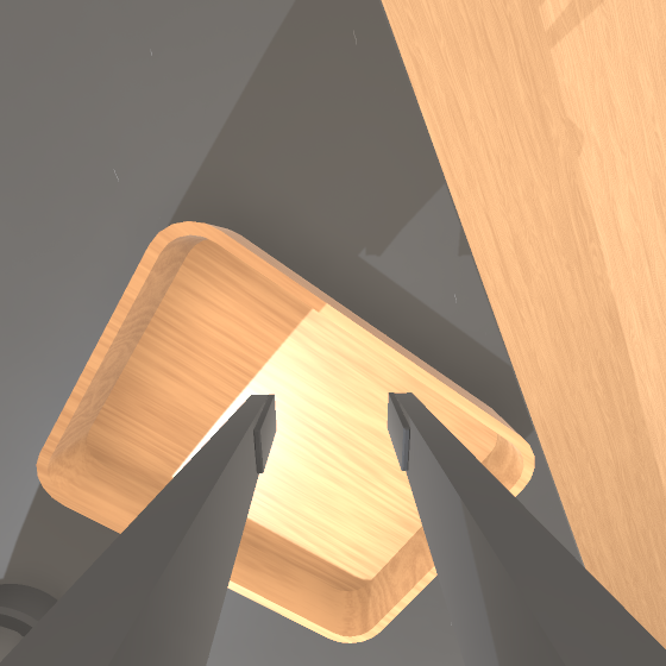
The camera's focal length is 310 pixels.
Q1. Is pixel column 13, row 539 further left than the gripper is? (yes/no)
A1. yes

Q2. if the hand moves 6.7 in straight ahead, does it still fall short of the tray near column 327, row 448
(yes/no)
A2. no

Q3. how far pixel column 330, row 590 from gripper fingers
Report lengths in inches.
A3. approximately 9.0 in

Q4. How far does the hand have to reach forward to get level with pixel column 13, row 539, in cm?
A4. approximately 9.7 cm

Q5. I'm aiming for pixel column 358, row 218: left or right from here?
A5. right

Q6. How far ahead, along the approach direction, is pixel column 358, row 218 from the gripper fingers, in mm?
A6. approximately 93 mm

